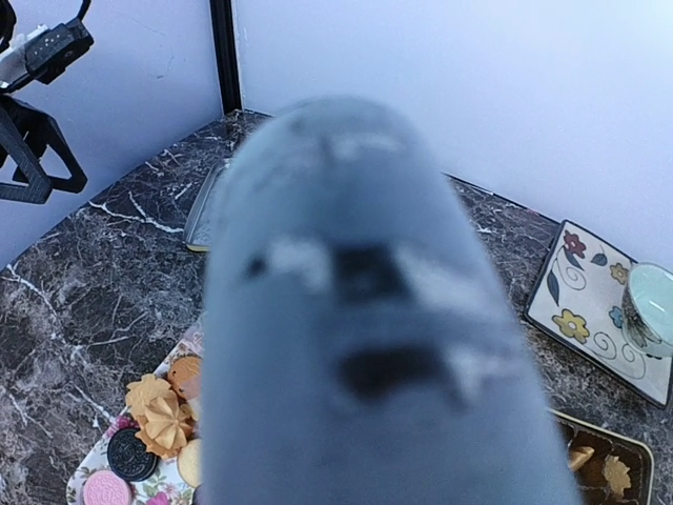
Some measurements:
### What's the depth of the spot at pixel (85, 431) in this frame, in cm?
24.6 centimetres

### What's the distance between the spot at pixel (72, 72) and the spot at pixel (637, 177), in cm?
82.3 centimetres

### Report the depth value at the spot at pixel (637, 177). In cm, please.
36.1 centimetres

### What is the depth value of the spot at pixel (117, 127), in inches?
19.9 inches

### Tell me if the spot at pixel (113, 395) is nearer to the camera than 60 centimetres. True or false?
true

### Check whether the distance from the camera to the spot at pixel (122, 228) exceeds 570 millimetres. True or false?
false

